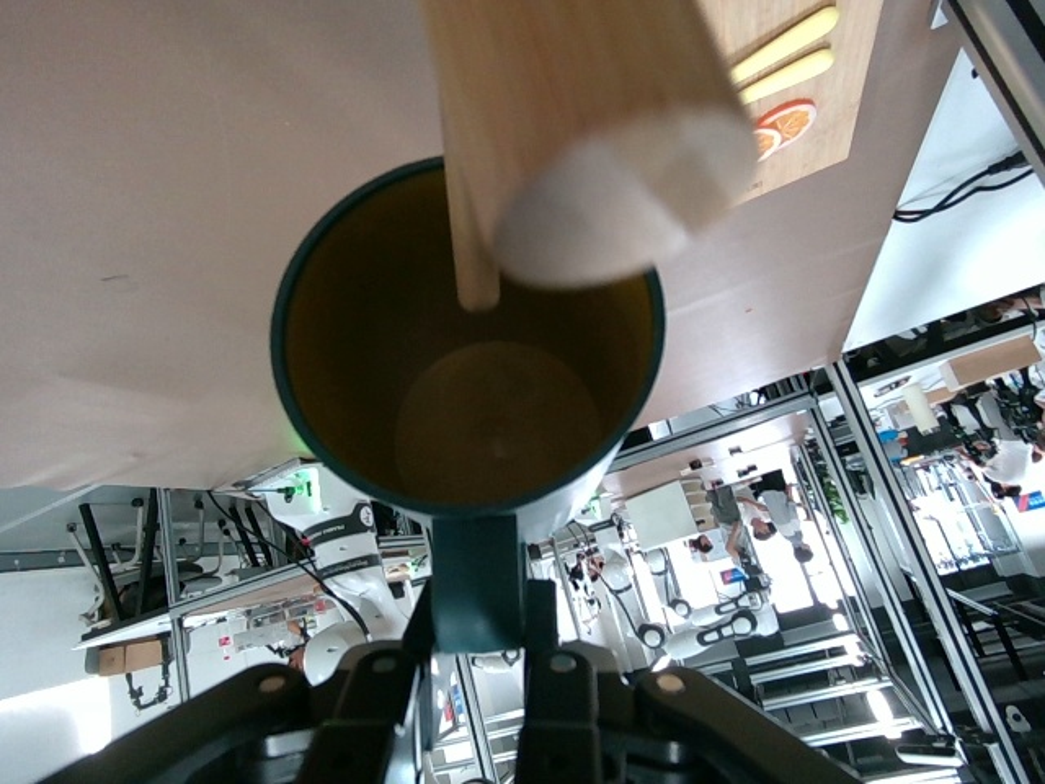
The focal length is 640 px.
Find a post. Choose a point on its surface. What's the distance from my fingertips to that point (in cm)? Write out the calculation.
Where the fingertips would meet: pixel (487, 638), depth ~ 16.4 cm
Post: pixel (573, 116), depth ~ 8.8 cm
Forward = object depth - fingertip depth = 8.8 - 16.4 = -7.6 cm
Right of the fingertips ~ 1.7 cm
Down from the fingertips ~ -10.2 cm
Distance = sqrt(forward**2 + right**2 + down**2) = sqrt((-7.6)**2 + 1.7**2 + (-10.2)**2) = 12.8 cm
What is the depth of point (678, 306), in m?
0.916
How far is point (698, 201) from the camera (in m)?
0.097
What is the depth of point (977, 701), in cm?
133.0
